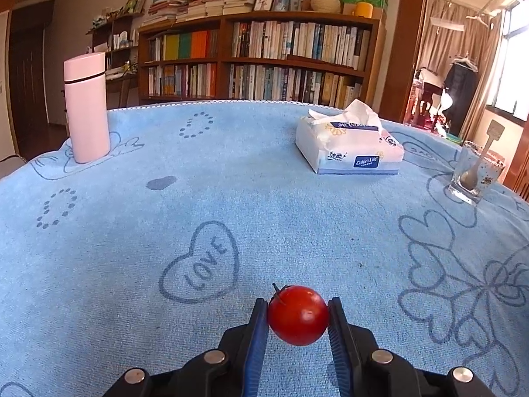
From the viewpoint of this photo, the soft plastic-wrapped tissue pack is 0.301 metres away.
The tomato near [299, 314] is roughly 0.027 metres across.
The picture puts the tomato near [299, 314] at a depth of 0.107 metres.
